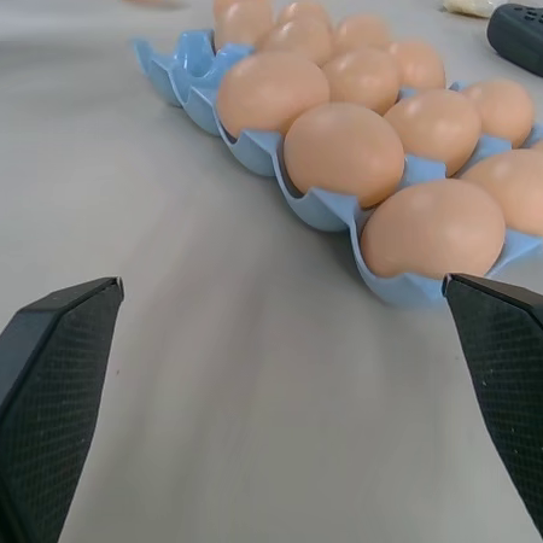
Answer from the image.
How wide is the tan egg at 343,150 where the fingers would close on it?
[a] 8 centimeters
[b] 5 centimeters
[b] 5 centimeters

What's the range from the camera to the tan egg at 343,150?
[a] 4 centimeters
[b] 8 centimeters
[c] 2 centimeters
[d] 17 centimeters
[d] 17 centimeters

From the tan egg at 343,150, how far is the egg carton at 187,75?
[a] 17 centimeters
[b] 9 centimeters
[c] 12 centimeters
[c] 12 centimeters

